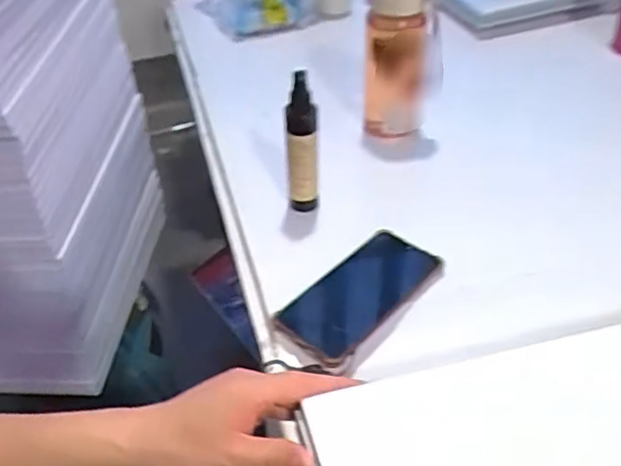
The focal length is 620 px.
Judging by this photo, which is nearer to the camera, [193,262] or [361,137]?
[361,137]

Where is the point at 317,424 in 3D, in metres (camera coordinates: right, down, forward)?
(0.005, 0.128, 0.413)

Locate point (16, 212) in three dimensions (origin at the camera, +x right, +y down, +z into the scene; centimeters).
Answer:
(-26.9, -1.9, 56.3)

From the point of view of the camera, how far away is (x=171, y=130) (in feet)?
8.219

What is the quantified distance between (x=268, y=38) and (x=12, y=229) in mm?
738

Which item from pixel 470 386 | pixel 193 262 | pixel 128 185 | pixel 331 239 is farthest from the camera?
pixel 193 262

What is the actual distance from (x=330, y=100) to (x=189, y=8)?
0.467 metres

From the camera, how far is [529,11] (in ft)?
3.670

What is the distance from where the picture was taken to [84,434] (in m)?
0.388

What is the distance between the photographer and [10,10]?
554 mm

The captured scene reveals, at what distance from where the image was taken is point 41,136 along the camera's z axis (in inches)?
24.69

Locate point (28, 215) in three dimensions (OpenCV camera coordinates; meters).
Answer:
(-0.258, -0.016, 0.564)

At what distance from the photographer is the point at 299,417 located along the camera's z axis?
409mm

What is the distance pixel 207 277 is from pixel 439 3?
0.923 m

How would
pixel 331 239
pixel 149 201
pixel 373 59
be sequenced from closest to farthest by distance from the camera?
pixel 373 59, pixel 149 201, pixel 331 239

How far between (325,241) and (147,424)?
709 mm

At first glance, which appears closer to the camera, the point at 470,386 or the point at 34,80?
the point at 470,386

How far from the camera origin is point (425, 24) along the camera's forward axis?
0.786 meters

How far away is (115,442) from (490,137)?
85.0 cm

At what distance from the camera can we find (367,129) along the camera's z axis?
2.705 ft

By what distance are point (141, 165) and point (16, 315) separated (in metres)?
0.270

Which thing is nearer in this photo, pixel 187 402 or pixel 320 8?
pixel 187 402

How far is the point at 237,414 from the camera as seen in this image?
0.380 m
